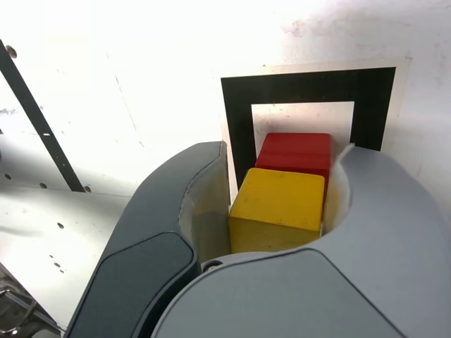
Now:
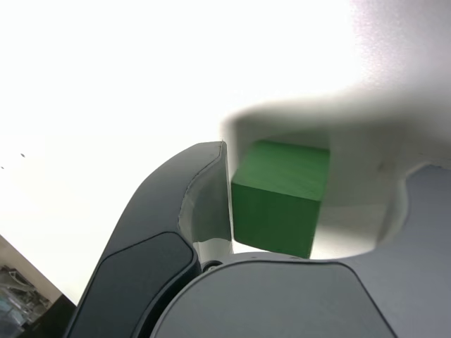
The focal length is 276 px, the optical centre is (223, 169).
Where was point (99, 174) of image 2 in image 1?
out of view
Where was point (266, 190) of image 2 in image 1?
moved
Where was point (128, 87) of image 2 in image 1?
out of view
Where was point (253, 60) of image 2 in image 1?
out of view
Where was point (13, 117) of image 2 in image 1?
out of view
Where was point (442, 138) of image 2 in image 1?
out of view
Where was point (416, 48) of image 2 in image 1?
out of view
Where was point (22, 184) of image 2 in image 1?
out of view
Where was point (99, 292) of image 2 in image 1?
on the gripper
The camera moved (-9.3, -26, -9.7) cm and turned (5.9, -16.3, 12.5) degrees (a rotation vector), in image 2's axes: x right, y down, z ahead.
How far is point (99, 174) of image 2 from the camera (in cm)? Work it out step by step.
Same point in image 1: out of view, so can't triangulate
Depth: about 23.3 cm
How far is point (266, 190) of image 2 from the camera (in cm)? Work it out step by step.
Same point in image 1: it moved, so can't triangulate
Depth: about 11.4 cm
